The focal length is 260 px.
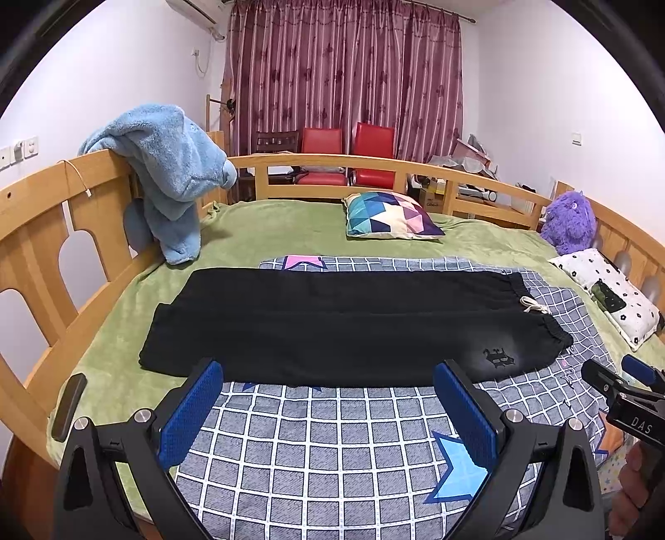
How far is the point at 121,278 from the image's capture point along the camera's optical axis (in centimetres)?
51.9

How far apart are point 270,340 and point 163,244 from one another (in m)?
0.499

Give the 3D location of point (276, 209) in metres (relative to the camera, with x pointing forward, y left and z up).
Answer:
(1.055, 0.225, 0.338)

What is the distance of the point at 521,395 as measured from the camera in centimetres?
33.9

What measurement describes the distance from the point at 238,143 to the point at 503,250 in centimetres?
236.0

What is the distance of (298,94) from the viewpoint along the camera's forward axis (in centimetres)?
184.8

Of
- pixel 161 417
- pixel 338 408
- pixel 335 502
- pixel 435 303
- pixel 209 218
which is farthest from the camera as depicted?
pixel 209 218

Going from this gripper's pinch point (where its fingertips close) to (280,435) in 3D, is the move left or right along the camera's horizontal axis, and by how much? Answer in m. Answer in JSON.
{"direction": "left", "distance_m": 0.064}

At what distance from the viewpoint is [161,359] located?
1.209ft

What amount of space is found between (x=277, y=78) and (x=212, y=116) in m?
0.709

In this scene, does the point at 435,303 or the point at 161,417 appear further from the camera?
the point at 435,303

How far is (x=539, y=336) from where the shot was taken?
17.40 inches

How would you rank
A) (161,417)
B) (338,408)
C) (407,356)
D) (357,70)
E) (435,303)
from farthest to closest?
1. (357,70)
2. (435,303)
3. (407,356)
4. (338,408)
5. (161,417)

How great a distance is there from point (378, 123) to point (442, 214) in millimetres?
1436

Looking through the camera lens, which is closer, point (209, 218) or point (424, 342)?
point (424, 342)

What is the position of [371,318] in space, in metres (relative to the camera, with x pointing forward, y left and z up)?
(0.487, -0.082, -0.058)

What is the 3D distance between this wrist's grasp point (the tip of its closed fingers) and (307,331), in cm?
32.6

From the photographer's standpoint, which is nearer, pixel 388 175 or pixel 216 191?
pixel 216 191

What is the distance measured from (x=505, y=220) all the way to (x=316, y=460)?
1489 mm

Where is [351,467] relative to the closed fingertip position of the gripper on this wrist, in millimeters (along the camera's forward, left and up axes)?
(134, -29, -188)

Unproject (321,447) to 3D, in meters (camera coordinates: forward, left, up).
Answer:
(0.287, 0.009, -0.206)

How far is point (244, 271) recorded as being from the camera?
61.9 cm

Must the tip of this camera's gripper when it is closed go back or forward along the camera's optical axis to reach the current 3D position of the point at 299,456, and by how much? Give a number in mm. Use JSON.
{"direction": "forward", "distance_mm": 143}

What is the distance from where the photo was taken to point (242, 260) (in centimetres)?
70.8

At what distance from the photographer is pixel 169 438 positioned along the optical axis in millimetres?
63

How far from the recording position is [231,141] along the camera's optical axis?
82.49 inches

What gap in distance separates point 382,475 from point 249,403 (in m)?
0.212
